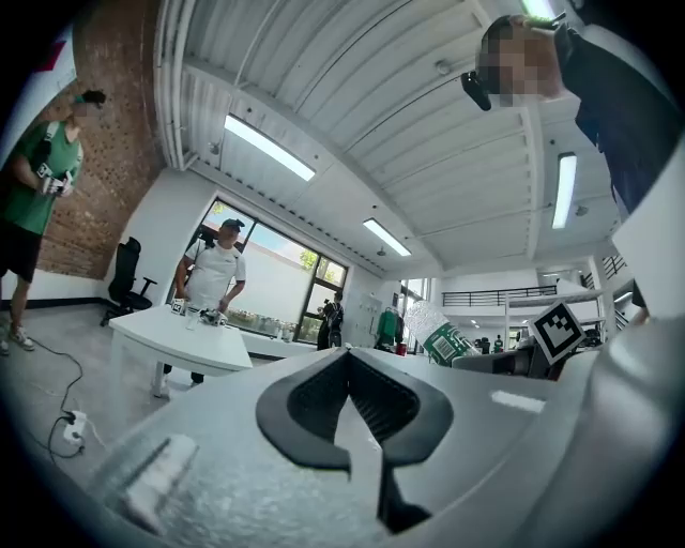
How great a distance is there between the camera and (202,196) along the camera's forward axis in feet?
7.038

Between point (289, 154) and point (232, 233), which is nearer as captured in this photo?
point (232, 233)

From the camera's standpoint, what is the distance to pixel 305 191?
8.027 feet

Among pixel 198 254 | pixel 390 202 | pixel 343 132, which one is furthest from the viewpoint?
pixel 390 202

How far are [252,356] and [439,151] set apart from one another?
3.960 metres

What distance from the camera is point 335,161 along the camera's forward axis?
1630mm

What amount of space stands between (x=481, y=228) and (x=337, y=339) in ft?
11.005

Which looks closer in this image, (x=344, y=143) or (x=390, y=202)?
(x=344, y=143)

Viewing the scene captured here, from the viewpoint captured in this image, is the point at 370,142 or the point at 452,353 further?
the point at 370,142

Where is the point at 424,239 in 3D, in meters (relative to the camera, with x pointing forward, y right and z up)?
(2.848, 1.505, 0.551)

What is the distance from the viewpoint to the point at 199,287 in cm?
104.4

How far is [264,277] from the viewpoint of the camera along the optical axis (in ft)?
9.943

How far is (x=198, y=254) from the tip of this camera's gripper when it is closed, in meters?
1.597

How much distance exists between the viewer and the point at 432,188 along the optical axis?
1.832 metres

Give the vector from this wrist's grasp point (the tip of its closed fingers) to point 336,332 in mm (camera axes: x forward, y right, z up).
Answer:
(3066, -175, -1264)

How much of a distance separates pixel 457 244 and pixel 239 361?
352.3 cm

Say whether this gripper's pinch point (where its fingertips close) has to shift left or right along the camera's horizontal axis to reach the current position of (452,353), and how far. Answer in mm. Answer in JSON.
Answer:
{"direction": "right", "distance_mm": 157}

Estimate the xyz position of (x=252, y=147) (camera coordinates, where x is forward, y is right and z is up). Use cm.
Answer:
(173.8, -128.0, 167.8)

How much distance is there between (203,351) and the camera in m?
0.478

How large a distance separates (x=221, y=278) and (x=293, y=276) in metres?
2.270

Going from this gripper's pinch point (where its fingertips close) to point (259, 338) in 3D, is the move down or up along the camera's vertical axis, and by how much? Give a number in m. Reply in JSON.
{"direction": "down", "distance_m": 1.192}

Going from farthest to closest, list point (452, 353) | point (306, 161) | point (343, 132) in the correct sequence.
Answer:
point (306, 161), point (343, 132), point (452, 353)

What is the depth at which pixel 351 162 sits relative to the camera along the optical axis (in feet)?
5.695

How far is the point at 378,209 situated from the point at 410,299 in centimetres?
408.3

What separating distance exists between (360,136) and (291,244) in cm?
260.7

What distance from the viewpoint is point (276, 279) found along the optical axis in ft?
10.468

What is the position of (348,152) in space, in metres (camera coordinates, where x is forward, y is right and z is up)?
(1.673, 0.043, 1.373)
